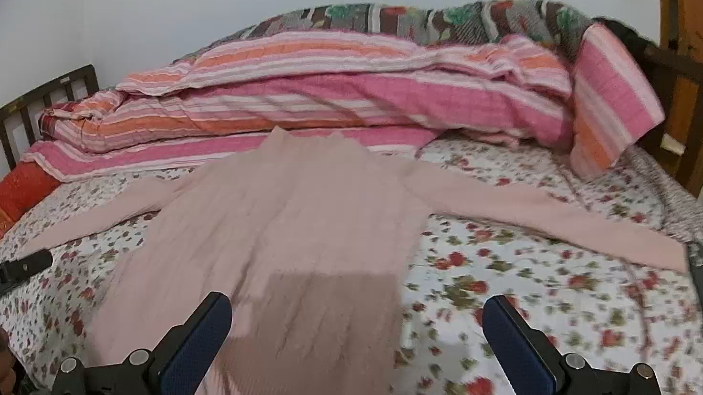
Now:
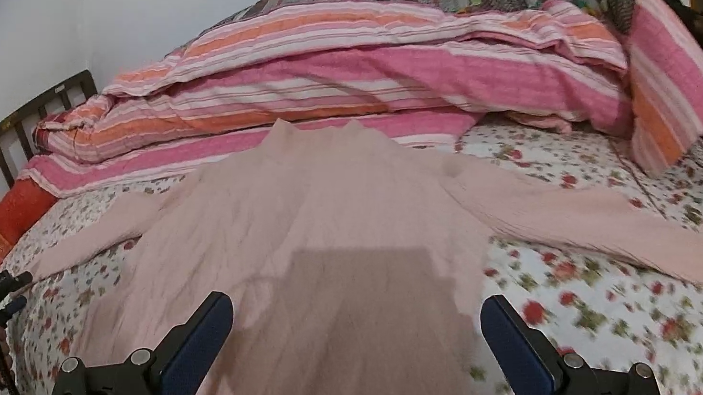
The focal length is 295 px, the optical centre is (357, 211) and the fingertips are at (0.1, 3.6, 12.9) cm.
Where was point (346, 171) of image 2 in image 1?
[329, 168]
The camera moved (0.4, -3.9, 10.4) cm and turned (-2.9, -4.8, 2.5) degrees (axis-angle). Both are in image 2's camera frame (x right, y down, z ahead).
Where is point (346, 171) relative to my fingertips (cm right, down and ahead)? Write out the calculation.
In image 1: (329, 168)
Lens distortion: small
Corrected for the turn = (329, 168) rotated by (2.9, 4.8, -2.5) degrees = (351, 154)
Shift in y = 154 - 171 = -17 px
Pixels from centre = 154 - 211 = -57 px
Depth = (focal length * move down - pixels from centre * move ahead) / shift = (295 * (-3.9) - (-57) * 10.4) / (-17) = (-1150.5 - (-592.8)) / (-17) = -557.7 / (-17) = 32.8 cm
Right of the camera = (x - centre x) * depth / focal length = (346 - 357) * 32.8 / 295 = -1.2 cm
Down from the camera = (y - centre y) * depth / focal length = (171 - 211) * 32.8 / 295 = -4.4 cm
Offset = (right, down, depth) - fingertips = (-1.2, -4.4, 32.8) - (0.1, 3.6, 12.9) = (-1.3, -8.0, 19.9) cm
Between the fingers? no
